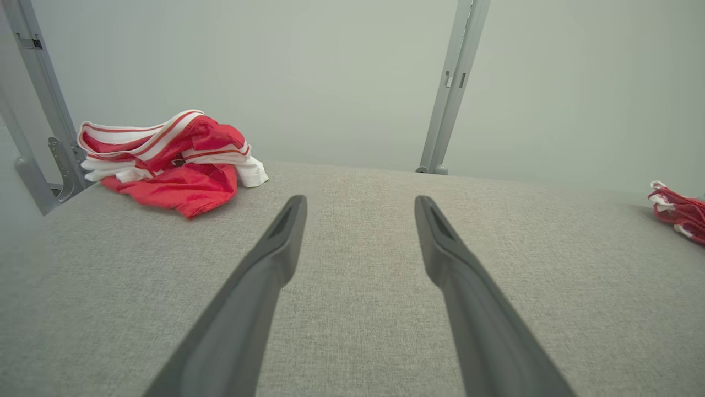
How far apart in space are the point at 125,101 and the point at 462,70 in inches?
30.87

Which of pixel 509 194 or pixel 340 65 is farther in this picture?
pixel 340 65

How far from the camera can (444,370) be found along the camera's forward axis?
0.620 feet

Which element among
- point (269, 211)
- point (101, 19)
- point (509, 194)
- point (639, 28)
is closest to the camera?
point (269, 211)

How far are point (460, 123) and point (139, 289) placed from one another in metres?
0.701

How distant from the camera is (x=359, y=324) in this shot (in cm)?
20.3

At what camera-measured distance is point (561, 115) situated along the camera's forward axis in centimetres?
69.9

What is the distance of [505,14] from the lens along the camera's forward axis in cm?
58.9

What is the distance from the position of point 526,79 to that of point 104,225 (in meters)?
0.841

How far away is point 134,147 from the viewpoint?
0.947ft

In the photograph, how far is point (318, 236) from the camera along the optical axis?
272 millimetres

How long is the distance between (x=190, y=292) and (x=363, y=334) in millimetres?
140

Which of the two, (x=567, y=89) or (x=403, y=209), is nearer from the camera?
(x=403, y=209)

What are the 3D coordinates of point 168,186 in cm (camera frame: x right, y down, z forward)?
(-20.1, -0.4, 29.1)

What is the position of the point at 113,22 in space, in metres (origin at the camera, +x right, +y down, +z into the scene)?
(-0.483, -0.341, 0.516)

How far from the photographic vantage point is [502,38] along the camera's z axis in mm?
608

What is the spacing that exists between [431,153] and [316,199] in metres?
0.467

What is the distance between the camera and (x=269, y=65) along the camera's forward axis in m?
0.586

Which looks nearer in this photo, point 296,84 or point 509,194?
point 509,194

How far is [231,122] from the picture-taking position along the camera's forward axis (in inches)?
25.11

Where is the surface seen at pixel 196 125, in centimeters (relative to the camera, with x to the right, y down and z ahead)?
(-16.2, -6.7, 27.9)

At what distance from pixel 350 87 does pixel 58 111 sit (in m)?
0.688

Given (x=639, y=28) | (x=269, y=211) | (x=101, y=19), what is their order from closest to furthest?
1. (x=269, y=211)
2. (x=101, y=19)
3. (x=639, y=28)
